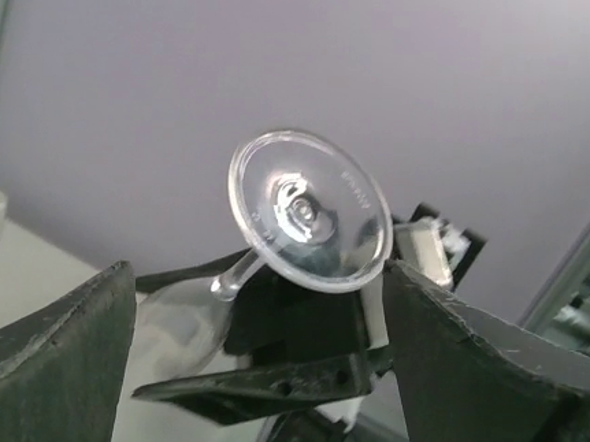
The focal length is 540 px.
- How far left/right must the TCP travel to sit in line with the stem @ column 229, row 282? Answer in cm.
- left by 1.8 cm
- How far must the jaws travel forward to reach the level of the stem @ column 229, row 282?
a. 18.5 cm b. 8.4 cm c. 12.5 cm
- b
